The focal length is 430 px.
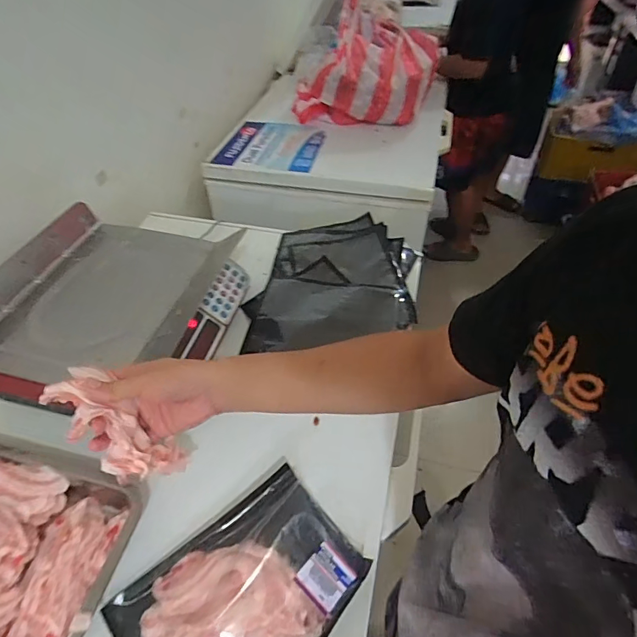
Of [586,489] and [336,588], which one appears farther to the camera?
[336,588]

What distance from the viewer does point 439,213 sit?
218.7cm

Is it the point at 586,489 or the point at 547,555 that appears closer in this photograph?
the point at 586,489

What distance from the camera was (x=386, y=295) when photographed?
795mm

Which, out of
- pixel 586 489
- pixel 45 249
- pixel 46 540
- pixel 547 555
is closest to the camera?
pixel 586 489

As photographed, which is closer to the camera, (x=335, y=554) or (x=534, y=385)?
(x=534, y=385)

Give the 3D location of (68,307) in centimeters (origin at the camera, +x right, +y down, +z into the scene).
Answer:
(-40.3, -2.0, 68.3)

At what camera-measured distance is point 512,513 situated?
311mm

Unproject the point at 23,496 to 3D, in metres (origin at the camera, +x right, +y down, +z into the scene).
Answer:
(-0.358, 0.214, 0.524)

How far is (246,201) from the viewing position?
1228mm

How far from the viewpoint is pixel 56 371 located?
22.79 inches

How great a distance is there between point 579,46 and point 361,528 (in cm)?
264.3

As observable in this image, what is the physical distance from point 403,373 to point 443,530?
0.546ft

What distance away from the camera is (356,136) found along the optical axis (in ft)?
4.03

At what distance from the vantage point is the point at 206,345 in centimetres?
70.2

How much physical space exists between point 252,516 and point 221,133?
1200 millimetres

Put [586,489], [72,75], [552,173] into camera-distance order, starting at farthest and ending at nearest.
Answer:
[552,173] > [72,75] > [586,489]

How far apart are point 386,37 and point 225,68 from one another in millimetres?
463

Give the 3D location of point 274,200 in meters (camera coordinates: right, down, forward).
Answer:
(-0.125, -0.337, 1.205)

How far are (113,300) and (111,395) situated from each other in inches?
11.94

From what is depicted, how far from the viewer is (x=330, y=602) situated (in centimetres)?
47.8

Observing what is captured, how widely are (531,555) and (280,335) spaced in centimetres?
51.6

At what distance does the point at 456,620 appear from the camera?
1.235 feet
